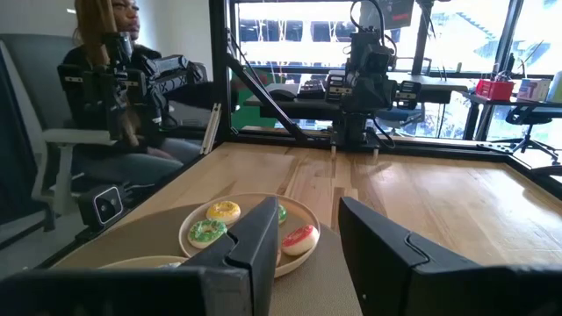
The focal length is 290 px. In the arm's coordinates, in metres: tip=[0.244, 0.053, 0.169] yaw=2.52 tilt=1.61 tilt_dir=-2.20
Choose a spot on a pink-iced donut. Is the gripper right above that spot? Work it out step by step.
Pink-iced donut: at (299, 241)
Going straight down, the gripper lands: below the picture
Error right in the picture: about 0.008 m
Error up in the picture: about 0.194 m
Picture right, in the arm's axes = (cos(yaw), sin(yaw)) = (cos(2.52), sin(2.52)) = (-0.813, 0.582)
Picture up, in the arm's axes = (-sin(yaw), cos(yaw)) = (-0.582, -0.813)
Move = error right * picture right + error up * picture up = 0.008 * (-0.813, 0.582) + 0.194 * (-0.582, -0.813) = (-0.119, -0.153) m
New position = tip + move = (0.244, 0.053) + (-0.119, -0.153) = (0.125, -0.100) m
Distance to move = sqrt((-0.119)^2 + (-0.153)^2) = 0.194 m
Lined up (within 0.02 m)? 0.194 >= 0.02, so no
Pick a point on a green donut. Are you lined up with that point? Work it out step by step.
Green donut: at (207, 229)
Going straight down, the gripper lands: below the picture
Error right in the picture: about -0.111 m
Error up in the picture: about 0.228 m
Picture right, in the arm's axes = (cos(yaw), sin(yaw)) = (cos(2.52), sin(2.52)) = (-0.813, 0.582)
Picture up, in the arm's axes = (-sin(yaw), cos(yaw)) = (-0.582, -0.813)
Move = error right * picture right + error up * picture up = -0.111 * (-0.813, 0.582) + 0.228 * (-0.582, -0.813) = (-0.042, -0.250) m
New position = tip + move = (0.244, 0.053) + (-0.042, -0.250) = (0.202, -0.197) m
Distance to move = sqrt((-0.042)^2 + (-0.250)^2) = 0.254 m
Lined up (within 0.02 m)? 0.254 >= 0.02, so no
